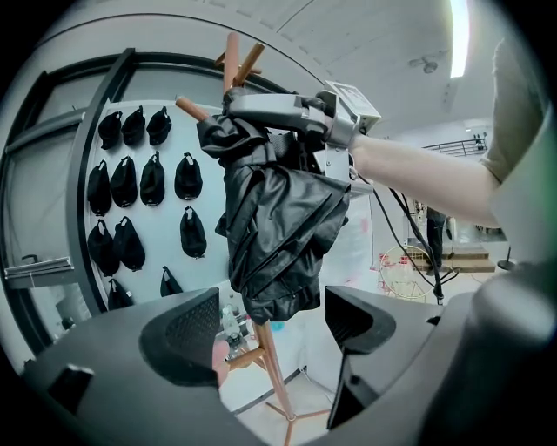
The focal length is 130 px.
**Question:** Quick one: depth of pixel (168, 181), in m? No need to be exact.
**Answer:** The depth is 0.56 metres.

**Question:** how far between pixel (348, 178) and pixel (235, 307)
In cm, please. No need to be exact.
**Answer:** It comes to 91 centimetres.

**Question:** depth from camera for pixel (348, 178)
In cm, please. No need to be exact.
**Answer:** Roughly 14 centimetres.

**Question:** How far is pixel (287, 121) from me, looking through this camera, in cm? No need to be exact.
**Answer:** The depth is 13 centimetres.

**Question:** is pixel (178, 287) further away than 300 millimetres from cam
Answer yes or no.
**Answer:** Yes.

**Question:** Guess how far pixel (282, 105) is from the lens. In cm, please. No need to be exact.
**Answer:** It's 12 centimetres away.

